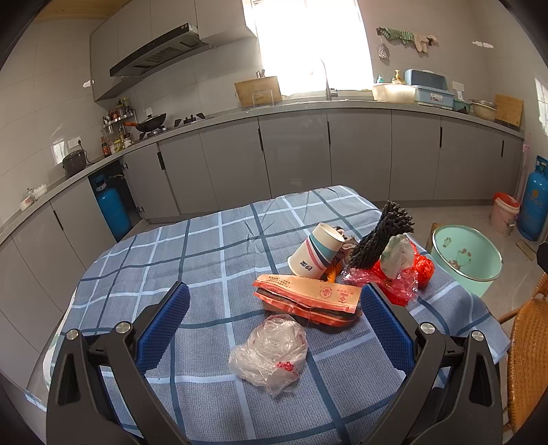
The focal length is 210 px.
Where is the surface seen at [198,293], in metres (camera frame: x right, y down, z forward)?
(-0.150, 0.136, 0.382)

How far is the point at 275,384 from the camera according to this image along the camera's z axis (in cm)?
17.9

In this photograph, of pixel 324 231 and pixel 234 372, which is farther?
pixel 324 231

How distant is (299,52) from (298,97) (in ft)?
1.394

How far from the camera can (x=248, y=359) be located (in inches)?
8.26

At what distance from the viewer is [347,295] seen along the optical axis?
0.270 meters

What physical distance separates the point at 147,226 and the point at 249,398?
1.980 meters

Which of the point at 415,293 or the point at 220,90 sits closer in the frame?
the point at 415,293

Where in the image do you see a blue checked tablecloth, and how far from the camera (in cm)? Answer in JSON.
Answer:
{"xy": [206, 260], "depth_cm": 46.7}

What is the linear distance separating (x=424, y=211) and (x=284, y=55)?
167.1 cm

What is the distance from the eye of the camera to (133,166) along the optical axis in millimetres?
1461

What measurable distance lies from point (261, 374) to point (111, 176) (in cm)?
204.2

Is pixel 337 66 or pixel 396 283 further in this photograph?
pixel 337 66

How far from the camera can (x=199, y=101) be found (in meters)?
1.634

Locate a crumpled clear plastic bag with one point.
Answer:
(271, 349)

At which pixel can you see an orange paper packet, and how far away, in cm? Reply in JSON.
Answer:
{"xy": [308, 298], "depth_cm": 28.1}

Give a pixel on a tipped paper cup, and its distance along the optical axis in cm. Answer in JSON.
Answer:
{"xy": [317, 255], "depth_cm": 32.2}

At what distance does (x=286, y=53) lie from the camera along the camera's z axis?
4.374ft

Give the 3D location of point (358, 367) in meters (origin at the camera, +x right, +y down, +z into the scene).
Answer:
(0.111, 0.190, 0.217)

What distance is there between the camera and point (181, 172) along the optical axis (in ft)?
4.788

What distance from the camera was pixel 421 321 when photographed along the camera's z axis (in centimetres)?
24.2
